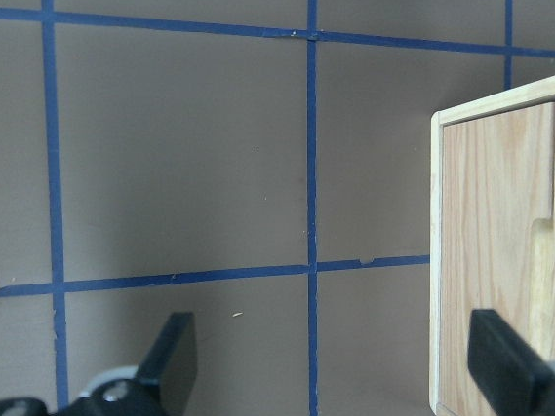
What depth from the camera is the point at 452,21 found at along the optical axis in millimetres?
501

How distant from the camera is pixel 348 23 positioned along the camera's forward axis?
47.3 cm

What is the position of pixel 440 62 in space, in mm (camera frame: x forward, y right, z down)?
(499, 180, -161)

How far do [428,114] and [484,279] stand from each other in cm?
18.9

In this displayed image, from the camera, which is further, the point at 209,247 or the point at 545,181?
the point at 209,247

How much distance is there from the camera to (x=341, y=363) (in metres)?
0.488

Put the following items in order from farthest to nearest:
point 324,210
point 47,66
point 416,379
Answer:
point 416,379, point 324,210, point 47,66

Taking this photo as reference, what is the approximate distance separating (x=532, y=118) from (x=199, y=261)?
32.1 cm

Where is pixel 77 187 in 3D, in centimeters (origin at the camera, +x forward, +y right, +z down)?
(42.1, -18.0, -1.8)

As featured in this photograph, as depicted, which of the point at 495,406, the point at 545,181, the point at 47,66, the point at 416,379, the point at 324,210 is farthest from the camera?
the point at 416,379

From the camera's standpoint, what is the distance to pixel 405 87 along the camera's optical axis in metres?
0.490

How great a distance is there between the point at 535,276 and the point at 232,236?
0.273 meters

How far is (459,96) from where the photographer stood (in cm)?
50.6

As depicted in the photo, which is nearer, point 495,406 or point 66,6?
point 495,406

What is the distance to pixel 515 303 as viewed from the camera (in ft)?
1.256

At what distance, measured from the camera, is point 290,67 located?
46.1cm

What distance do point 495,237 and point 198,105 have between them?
0.303m

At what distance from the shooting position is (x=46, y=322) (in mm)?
419

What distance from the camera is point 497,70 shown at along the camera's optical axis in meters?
0.517

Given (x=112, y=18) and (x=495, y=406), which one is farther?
(x=112, y=18)

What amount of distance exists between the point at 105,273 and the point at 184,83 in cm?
19.3

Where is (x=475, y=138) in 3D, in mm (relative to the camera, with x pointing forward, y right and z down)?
(431, 190, -67)

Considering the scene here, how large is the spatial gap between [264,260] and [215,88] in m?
0.177
